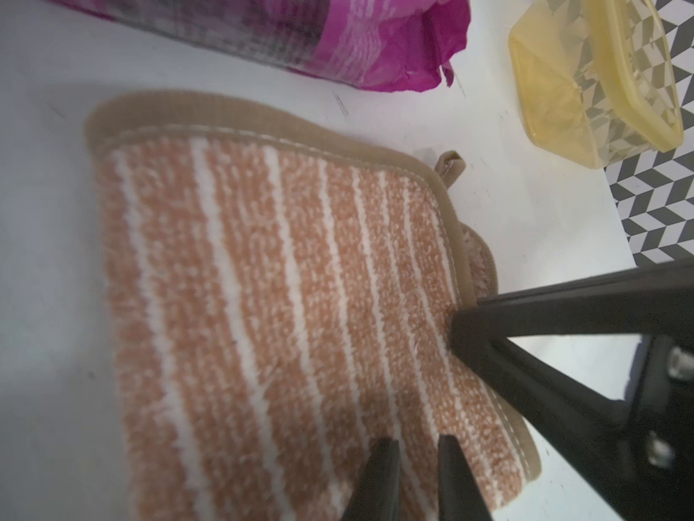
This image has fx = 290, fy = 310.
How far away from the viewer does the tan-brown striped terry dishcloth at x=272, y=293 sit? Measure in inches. 3.3 in
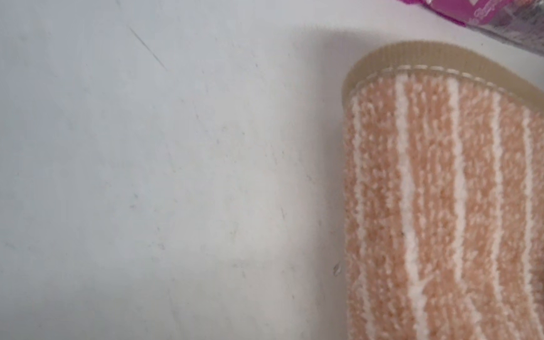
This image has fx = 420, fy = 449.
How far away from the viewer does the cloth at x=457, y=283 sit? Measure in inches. 3.9 in
